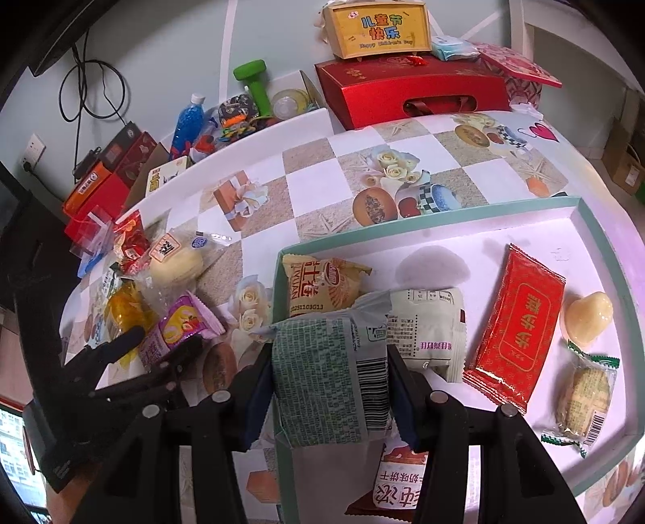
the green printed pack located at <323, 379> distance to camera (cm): 9.6
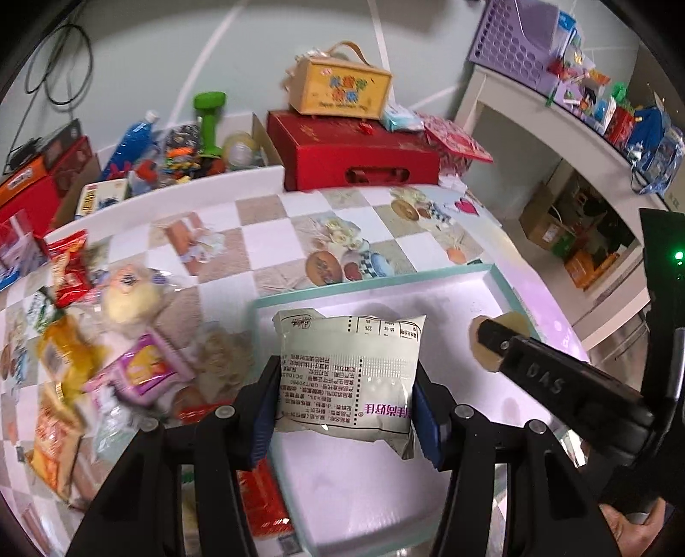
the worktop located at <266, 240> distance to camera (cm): 29.7
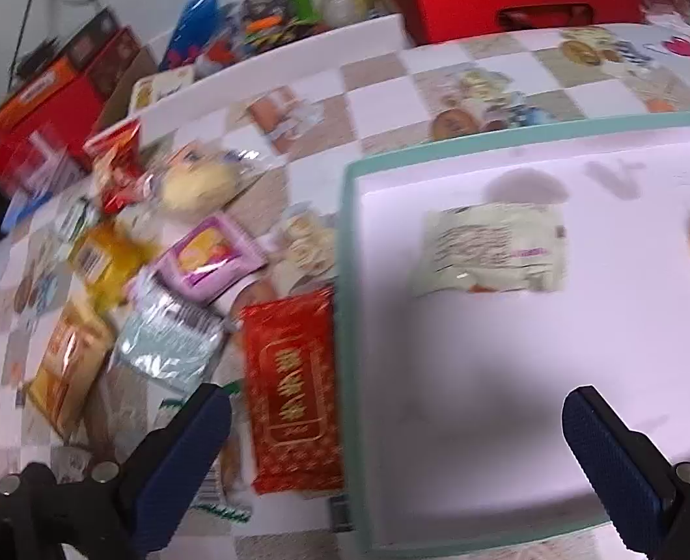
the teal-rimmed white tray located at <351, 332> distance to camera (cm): 21.0
